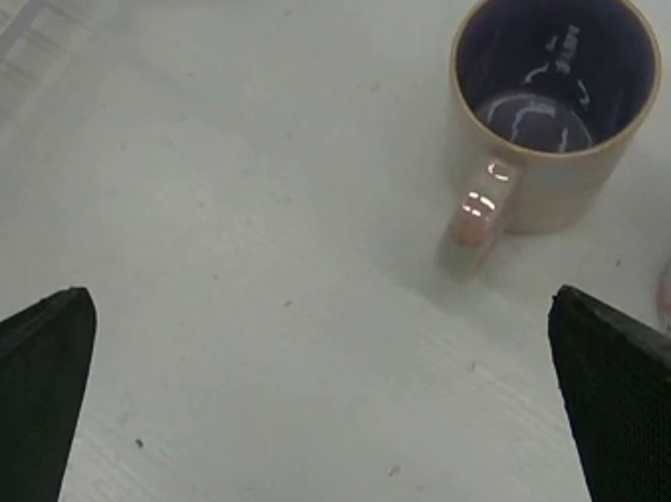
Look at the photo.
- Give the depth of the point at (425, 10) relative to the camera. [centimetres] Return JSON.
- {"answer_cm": 45.9}
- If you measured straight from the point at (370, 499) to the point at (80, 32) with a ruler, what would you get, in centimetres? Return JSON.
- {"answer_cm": 32.9}
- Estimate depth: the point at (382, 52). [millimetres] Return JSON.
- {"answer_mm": 455}
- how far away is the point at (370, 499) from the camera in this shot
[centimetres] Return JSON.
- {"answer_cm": 39.4}
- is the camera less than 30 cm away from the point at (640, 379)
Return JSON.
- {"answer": true}
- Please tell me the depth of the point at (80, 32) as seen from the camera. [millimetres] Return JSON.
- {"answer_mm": 484}
